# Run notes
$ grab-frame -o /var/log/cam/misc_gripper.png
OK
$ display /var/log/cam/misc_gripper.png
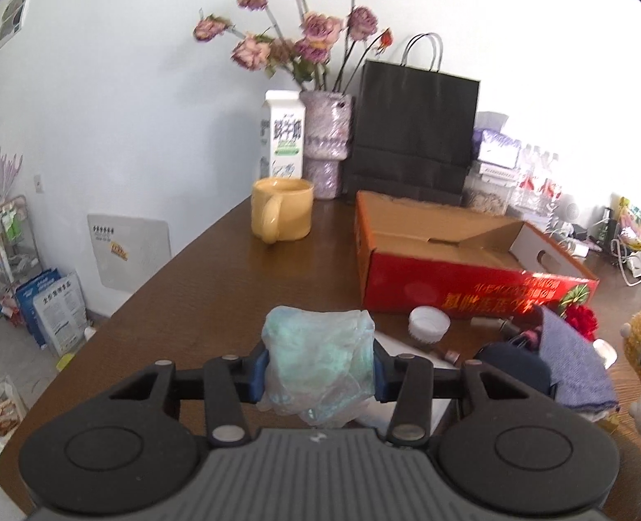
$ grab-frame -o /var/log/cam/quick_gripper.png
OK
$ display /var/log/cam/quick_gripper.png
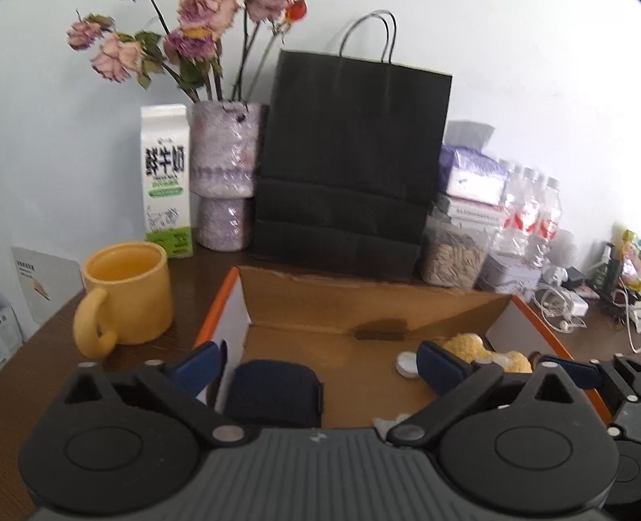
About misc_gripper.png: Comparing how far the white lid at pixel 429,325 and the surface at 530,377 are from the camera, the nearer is the surface at 530,377.
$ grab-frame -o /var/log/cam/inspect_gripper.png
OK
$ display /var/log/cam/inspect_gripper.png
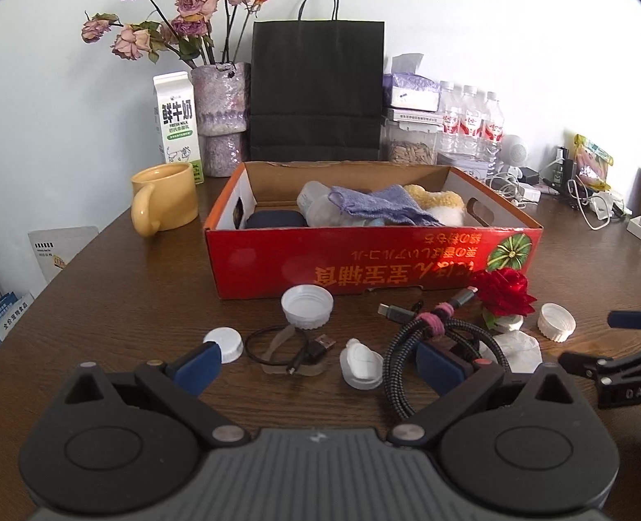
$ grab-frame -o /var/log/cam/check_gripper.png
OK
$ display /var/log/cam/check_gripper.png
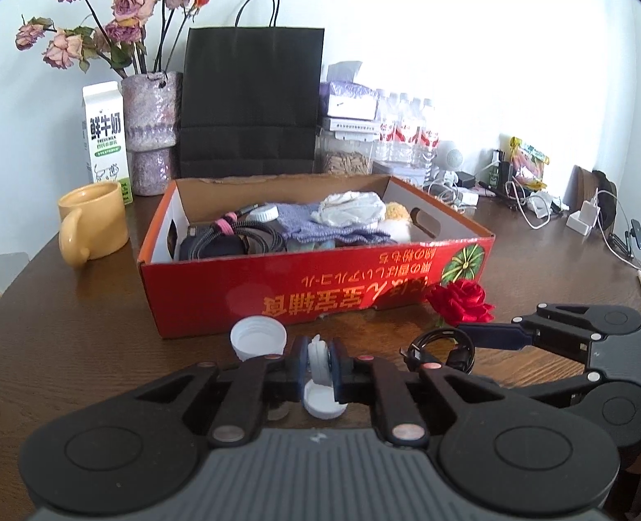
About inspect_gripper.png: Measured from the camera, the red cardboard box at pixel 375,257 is 10.0 inches away.
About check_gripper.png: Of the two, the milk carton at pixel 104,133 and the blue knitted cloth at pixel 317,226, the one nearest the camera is the blue knitted cloth.
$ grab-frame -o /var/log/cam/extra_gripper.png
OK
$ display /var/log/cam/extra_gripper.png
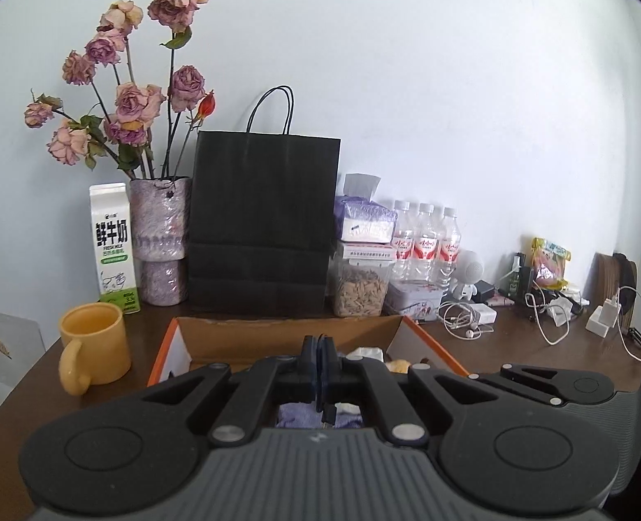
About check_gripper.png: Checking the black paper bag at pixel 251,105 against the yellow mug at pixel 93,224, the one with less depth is the yellow mug.
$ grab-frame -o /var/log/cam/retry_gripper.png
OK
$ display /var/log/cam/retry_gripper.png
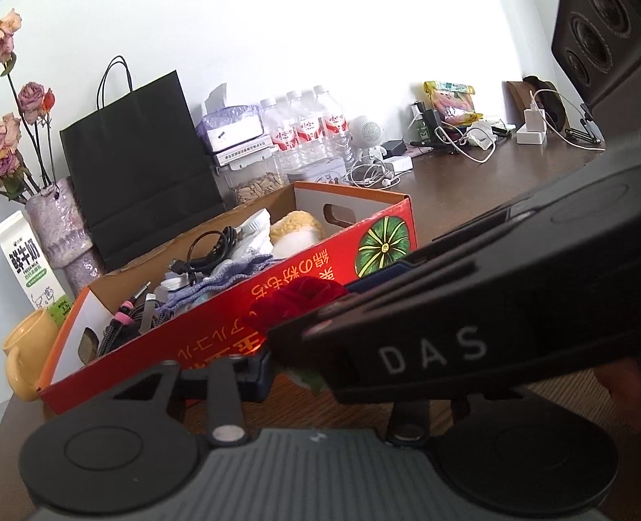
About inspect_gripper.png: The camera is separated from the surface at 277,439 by 2.2 inches.
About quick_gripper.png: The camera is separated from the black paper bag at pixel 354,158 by 16.5 inches.
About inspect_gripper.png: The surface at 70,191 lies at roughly 27.9 inches from the camera.
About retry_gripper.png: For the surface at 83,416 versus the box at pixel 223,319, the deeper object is the box at pixel 223,319.
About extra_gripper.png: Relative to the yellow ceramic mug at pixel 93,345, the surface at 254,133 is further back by 8.5 inches.
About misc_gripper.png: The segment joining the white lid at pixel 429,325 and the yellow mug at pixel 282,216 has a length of 10.1 inches.
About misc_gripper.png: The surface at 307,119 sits 23.5 inches from the camera.
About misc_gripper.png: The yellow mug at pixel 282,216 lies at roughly 17.2 inches from the camera.
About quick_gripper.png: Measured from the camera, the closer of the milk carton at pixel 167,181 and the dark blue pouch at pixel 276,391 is the dark blue pouch.
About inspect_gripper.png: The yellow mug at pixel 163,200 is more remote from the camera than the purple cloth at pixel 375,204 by 3.3 inches.
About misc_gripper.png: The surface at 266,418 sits 7.6 inches from the camera.
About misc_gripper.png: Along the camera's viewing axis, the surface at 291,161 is 23.8 inches out.
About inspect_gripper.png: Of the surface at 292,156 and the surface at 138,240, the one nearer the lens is the surface at 138,240.
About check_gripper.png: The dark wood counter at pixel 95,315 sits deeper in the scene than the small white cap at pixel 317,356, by 4.4 inches.
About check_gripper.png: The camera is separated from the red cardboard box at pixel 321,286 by 9.4 inches.
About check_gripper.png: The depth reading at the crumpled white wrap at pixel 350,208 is 12.7 inches.
